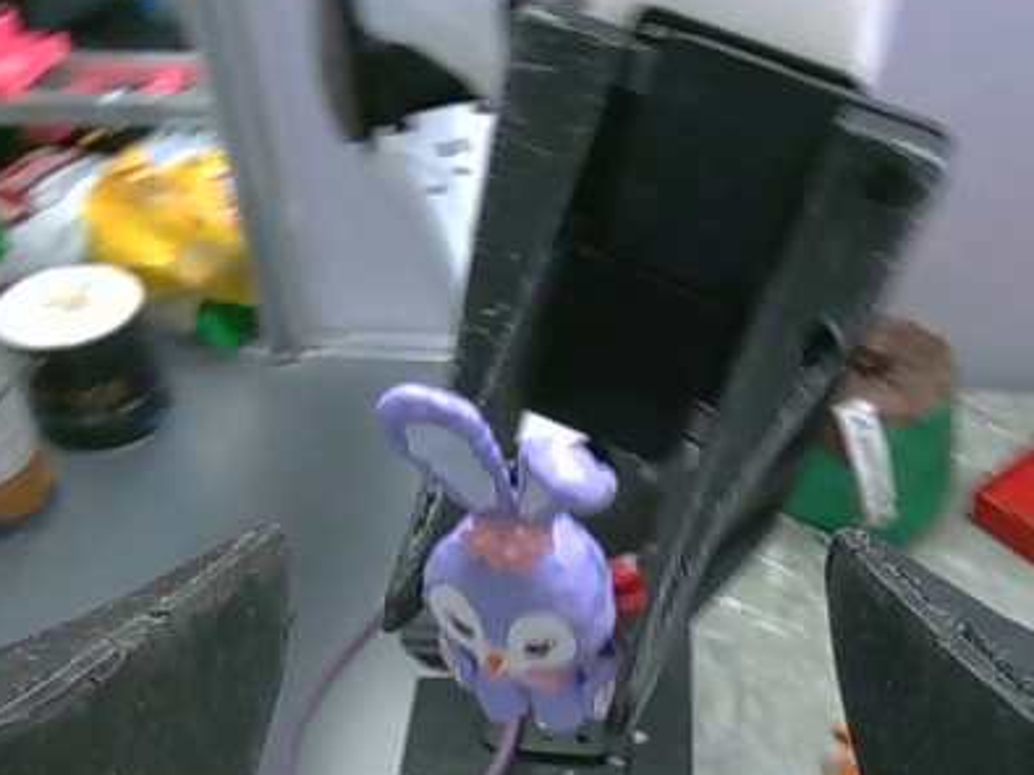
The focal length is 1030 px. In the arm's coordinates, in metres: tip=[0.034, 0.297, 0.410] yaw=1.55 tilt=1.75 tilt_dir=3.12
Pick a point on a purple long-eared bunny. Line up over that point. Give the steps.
Purple long-eared bunny: at (517, 585)
Going straight down, the gripper lands: below the image
Gap right in the image: about -0.006 m
Gap up in the image: about 0.007 m
Image right, in the arm's axes = (cos(yaw), sin(yaw)) = (cos(1.55), sin(1.55)) = (0.021, 1.000)
Image up, in the arm's axes = (-sin(yaw), cos(yaw)) = (-1.000, 0.021)
Move = gap right * image right + gap up * image up = -0.006 * (0.021, 1.000) + 0.007 * (-1.000, 0.021) = (-0.007, -0.006) m
Goal = tip + move = (0.034, 0.297) + (-0.007, -0.006) = (0.027, 0.291) m
Distance to move = sqrt((-0.007)^2 + (-0.006)^2) = 0.009 m
Lined up before the move (within 0.02 m)? 0.009 < 0.02, so yes
